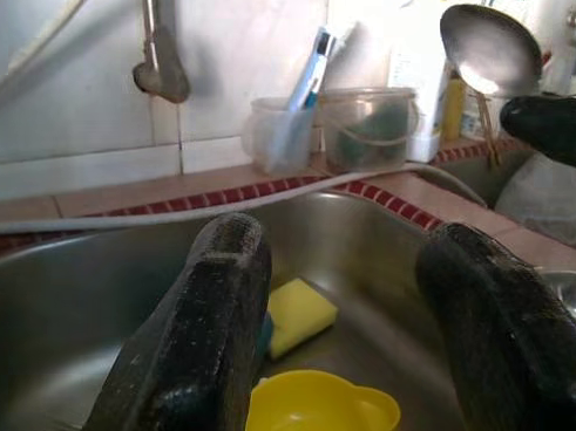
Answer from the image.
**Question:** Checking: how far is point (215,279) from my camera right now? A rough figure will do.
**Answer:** 7 cm

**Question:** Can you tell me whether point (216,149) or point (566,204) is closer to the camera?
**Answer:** point (216,149)

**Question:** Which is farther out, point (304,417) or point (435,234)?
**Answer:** point (304,417)

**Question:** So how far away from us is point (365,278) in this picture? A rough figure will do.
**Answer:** 53 cm

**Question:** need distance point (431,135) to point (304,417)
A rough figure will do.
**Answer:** 38 cm

